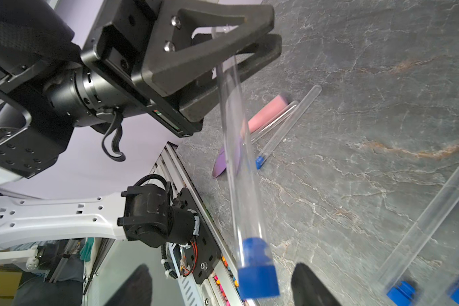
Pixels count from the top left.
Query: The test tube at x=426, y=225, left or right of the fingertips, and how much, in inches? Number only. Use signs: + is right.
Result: 7.6
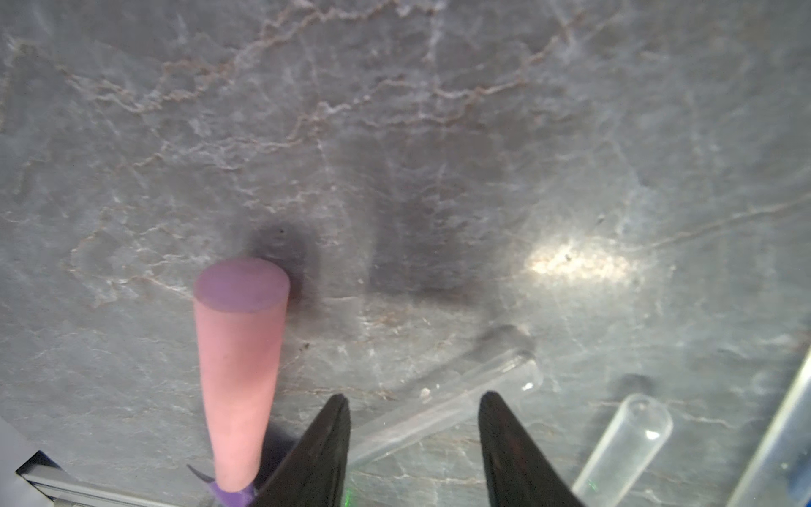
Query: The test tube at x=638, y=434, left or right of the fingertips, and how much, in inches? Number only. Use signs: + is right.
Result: 3.3
